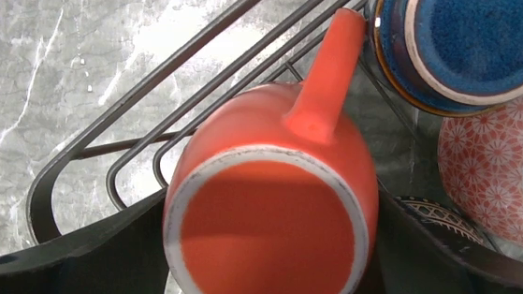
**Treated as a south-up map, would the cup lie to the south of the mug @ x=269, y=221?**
Yes

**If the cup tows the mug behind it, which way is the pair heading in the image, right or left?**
Right

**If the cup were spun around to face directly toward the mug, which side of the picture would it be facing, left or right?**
Left

